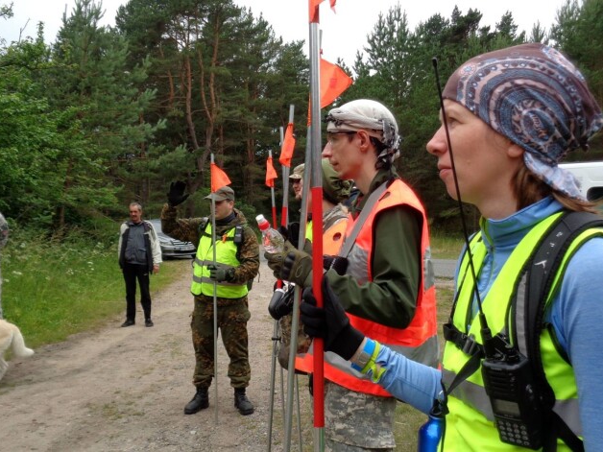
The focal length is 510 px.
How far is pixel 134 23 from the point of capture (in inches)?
1137

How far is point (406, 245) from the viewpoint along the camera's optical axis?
2.00 m

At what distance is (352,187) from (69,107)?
1625 cm

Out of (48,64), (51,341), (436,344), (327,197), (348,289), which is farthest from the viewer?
(48,64)

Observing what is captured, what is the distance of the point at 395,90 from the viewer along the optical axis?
28127 millimetres

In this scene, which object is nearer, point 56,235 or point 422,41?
point 56,235

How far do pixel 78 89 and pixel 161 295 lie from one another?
11.6 m

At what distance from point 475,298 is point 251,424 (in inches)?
157

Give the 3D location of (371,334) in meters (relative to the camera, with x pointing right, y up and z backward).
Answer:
(0.29, -0.45, -2.12)

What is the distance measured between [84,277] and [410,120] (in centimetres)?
1936

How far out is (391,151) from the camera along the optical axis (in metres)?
2.30

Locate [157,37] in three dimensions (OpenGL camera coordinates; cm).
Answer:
(-825, 1081, -2946)

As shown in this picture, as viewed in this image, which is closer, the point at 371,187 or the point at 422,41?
the point at 371,187

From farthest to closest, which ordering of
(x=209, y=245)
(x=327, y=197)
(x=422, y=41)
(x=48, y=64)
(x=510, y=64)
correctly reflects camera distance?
(x=422, y=41), (x=48, y=64), (x=209, y=245), (x=327, y=197), (x=510, y=64)

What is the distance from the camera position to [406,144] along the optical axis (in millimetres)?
27178

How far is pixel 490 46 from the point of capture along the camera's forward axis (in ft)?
85.5

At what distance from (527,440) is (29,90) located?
1680cm

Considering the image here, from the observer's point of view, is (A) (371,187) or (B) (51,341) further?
(B) (51,341)

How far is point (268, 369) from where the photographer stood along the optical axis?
6.48m

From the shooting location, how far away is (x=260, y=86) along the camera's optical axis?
34101 mm

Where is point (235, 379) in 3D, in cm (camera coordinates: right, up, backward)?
(-65, -153, -510)

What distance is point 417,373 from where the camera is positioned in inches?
59.5

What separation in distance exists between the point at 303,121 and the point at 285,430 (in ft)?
101
